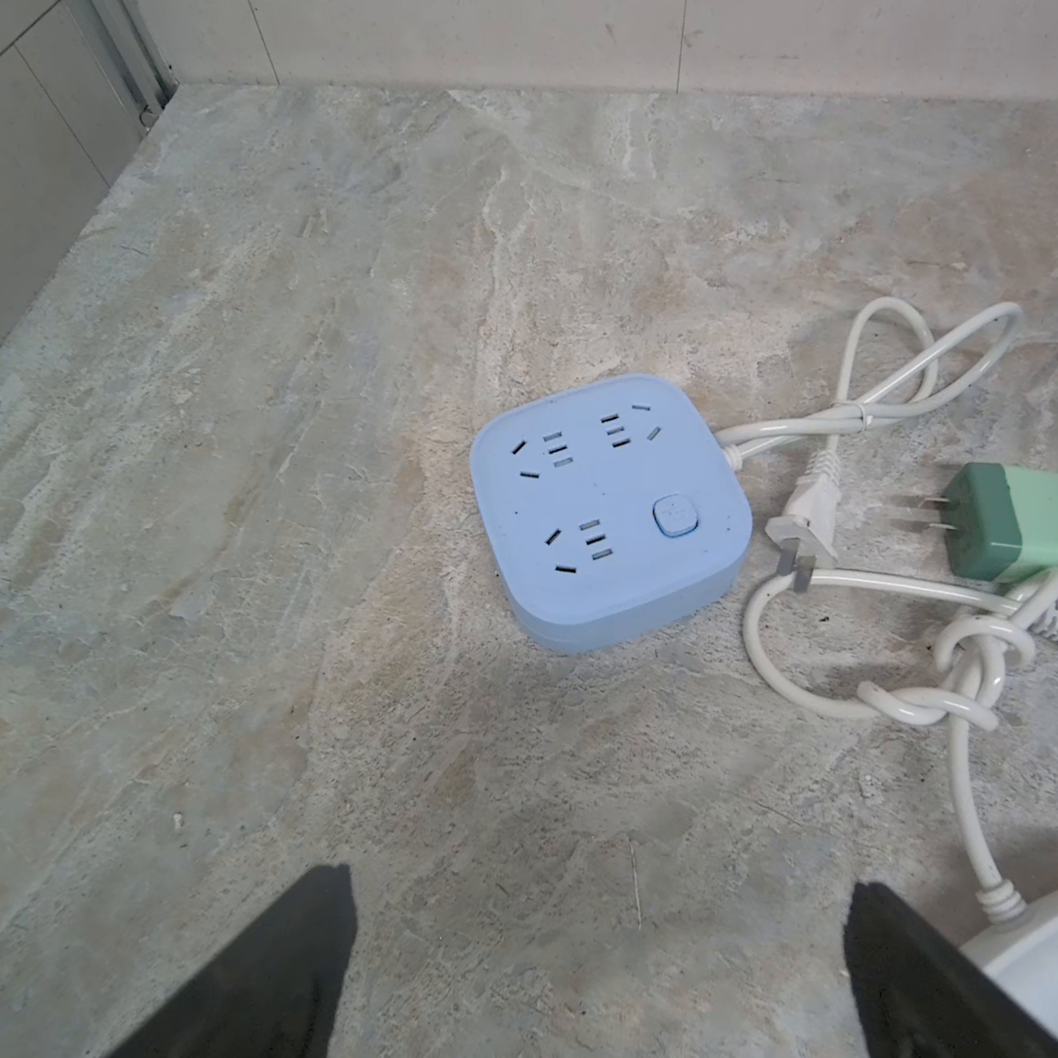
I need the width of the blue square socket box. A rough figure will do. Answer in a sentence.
It measures about 97 millimeters.
